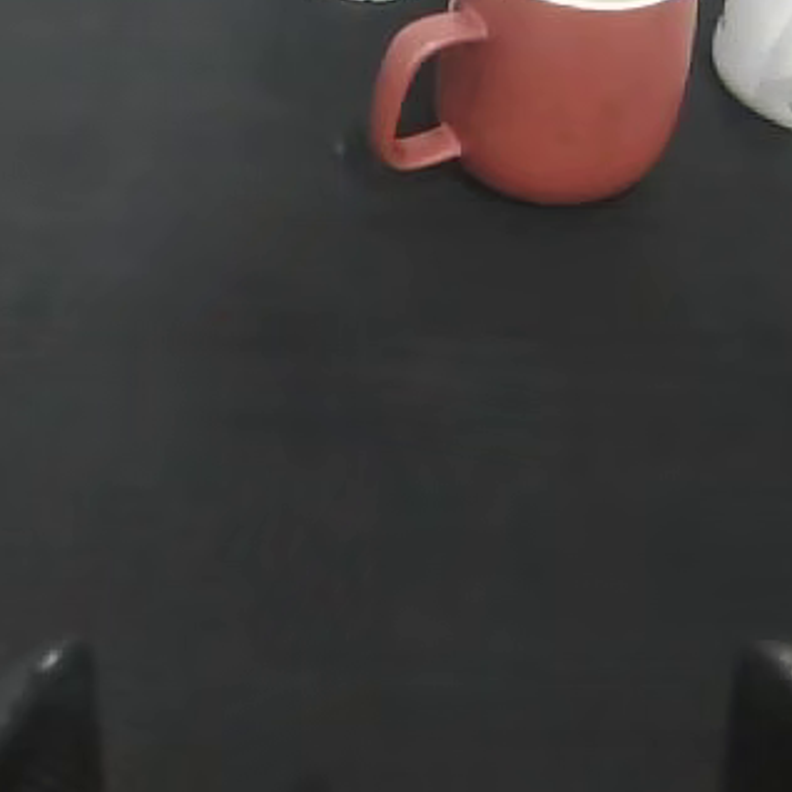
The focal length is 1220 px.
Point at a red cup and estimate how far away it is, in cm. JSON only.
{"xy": [561, 41], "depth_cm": 40.7}
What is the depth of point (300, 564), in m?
0.334
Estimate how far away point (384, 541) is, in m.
0.341
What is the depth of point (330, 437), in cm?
36.5
